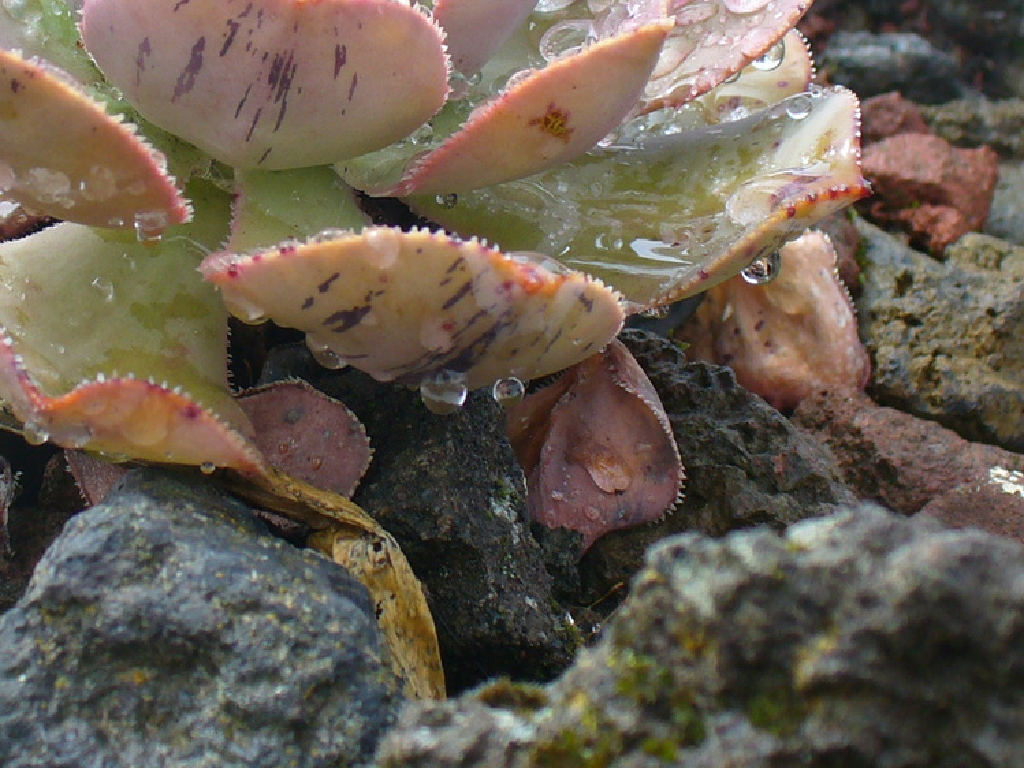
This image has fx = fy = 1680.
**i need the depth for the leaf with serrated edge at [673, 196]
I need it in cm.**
~16.2 centimetres

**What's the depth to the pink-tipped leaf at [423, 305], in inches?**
~5.1 inches

